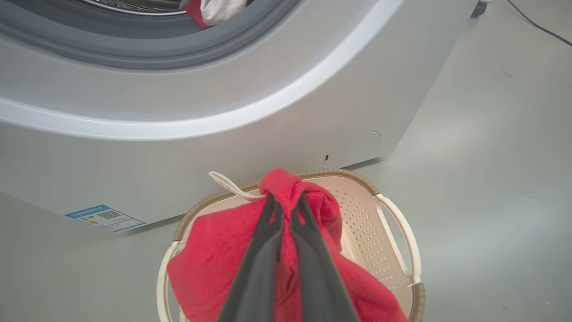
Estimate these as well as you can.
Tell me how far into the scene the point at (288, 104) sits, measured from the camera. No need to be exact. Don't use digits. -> twenty-five centimetres
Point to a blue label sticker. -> (104, 217)
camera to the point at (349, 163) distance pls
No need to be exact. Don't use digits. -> forty-six centimetres
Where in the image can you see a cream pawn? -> cream pawn not visible
